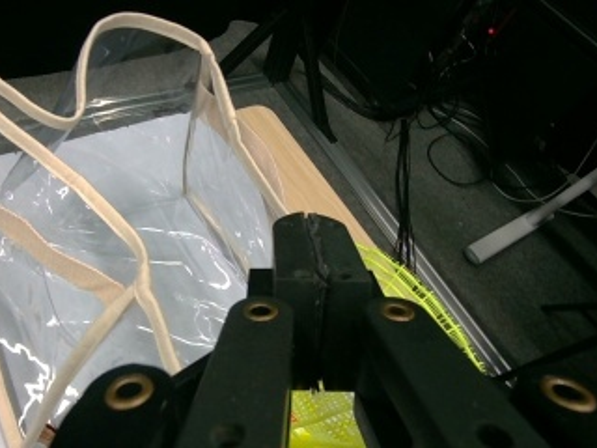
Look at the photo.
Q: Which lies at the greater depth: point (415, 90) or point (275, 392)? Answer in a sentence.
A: Between point (275, 392) and point (415, 90), the one that lies farther from the camera is point (415, 90).
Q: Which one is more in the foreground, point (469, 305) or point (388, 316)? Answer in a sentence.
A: Comparing point (469, 305) and point (388, 316), the smaller distance from the camera belongs to point (388, 316).
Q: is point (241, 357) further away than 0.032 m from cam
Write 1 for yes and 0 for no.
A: 1
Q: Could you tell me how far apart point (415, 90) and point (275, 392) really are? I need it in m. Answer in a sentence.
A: The 3D distance between point (415, 90) and point (275, 392) comes to 1.78 m.
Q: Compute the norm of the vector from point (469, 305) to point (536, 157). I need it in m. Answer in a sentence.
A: The 3D distance between point (469, 305) and point (536, 157) comes to 0.88 m.
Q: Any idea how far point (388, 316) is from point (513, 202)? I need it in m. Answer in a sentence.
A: The straight-line distance between point (388, 316) and point (513, 202) is 1.77 m.
